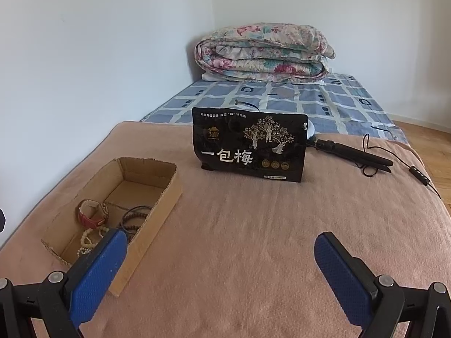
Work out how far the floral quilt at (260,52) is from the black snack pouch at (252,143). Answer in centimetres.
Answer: 84.6 cm
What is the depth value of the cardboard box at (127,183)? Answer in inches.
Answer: 19.1 in
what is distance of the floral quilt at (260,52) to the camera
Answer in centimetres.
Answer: 107.6 cm
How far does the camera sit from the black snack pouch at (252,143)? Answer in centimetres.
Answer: 45.1 cm
